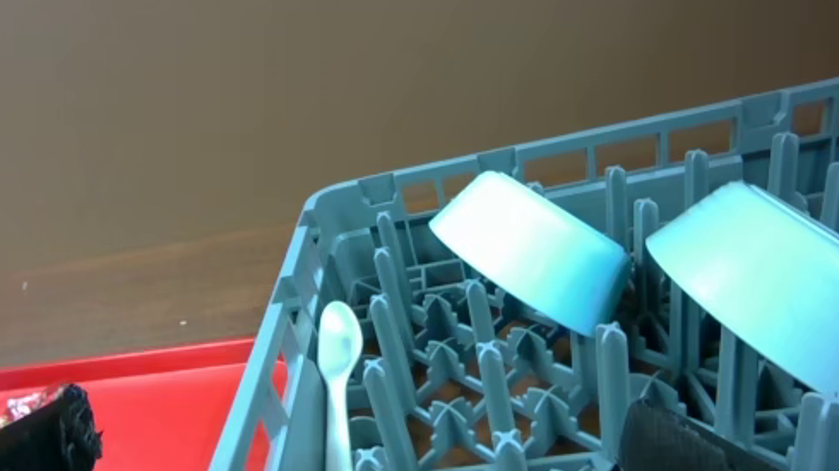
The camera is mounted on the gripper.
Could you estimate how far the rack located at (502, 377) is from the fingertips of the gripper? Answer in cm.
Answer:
18.4
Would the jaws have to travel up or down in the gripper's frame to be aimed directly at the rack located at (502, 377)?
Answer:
down
